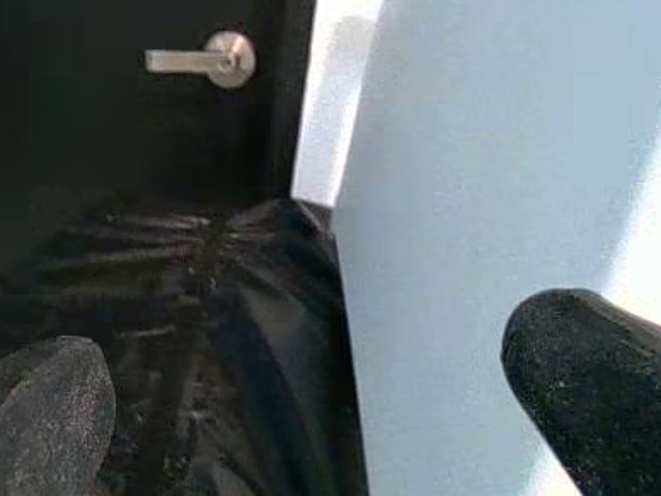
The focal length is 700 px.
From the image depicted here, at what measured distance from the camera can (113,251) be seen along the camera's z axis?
518mm

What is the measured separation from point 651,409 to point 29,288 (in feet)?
1.391

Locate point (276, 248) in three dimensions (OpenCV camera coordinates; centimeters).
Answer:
(-4.4, 0.0, 56.5)

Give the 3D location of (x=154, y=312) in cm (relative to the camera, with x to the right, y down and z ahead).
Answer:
(-11.0, 4.1, 42.5)

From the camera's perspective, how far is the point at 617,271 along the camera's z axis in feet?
0.476

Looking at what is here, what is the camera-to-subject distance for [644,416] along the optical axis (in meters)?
0.077

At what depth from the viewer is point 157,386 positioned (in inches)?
13.37

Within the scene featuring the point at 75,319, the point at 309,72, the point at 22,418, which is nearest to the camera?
the point at 22,418

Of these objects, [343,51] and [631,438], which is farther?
[343,51]

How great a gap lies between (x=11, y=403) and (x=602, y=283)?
0.118 metres

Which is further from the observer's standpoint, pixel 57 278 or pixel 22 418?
pixel 57 278

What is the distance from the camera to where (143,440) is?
0.960ft

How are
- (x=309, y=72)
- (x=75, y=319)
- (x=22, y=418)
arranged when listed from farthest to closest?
(x=309, y=72) → (x=75, y=319) → (x=22, y=418)

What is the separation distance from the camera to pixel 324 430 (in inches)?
12.71

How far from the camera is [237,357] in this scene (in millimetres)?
382

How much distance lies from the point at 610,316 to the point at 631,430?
1.6 centimetres

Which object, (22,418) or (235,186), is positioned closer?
(22,418)

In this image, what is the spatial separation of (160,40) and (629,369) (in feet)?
2.667

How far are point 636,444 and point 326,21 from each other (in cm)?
71.9

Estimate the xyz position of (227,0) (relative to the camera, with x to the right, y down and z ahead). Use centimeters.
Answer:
(-12.0, -29.0, 80.7)

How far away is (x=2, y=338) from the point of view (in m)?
0.364

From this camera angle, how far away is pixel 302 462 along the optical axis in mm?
297

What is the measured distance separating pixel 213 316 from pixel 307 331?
0.198ft
